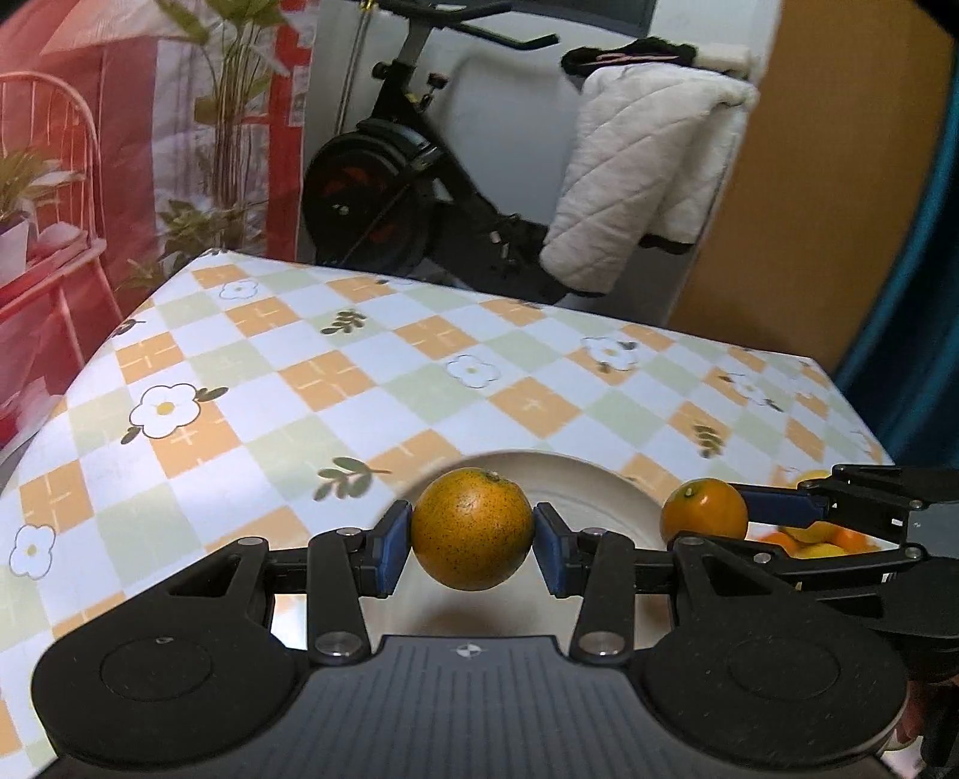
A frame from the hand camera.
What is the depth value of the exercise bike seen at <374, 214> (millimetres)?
1140
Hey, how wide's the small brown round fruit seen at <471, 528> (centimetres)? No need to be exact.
4
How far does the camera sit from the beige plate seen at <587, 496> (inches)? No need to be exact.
10
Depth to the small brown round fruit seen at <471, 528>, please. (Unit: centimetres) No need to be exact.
13
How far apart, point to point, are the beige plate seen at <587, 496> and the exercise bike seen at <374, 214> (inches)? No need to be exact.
44
